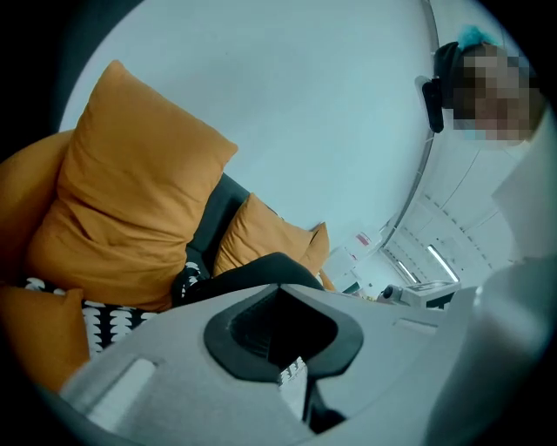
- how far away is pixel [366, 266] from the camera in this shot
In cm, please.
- About 513.8 centimetres
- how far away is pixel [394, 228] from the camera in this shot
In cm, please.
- About 341.8 centimetres
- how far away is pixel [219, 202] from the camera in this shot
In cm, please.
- About 42.3 centimetres
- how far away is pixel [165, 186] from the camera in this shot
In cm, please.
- About 21.6 centimetres
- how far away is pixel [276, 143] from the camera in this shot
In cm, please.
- About 45.8 centimetres
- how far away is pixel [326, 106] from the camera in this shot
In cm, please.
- About 42.3 centimetres
